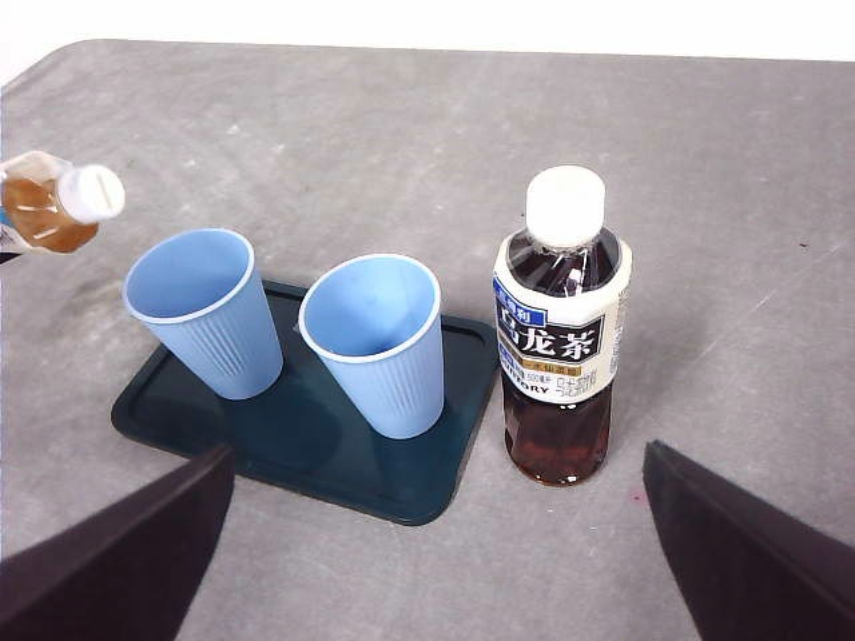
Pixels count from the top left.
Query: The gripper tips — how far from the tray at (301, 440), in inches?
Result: 12.2 inches.
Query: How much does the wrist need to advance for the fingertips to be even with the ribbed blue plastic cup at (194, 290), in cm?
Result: 29.5 centimetres.
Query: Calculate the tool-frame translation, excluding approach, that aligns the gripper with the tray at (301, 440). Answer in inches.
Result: 3.7 inches to the left / 6.1 inches down.
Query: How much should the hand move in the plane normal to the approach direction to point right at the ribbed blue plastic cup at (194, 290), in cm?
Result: 17.0 centimetres to the left / 6.2 centimetres down.
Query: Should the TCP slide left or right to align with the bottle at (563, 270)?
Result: Right.
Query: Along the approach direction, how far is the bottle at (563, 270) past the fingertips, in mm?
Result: 133 millimetres.
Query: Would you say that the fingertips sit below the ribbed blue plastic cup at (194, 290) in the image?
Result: Yes.
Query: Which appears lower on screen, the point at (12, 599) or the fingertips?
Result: The point at (12, 599).
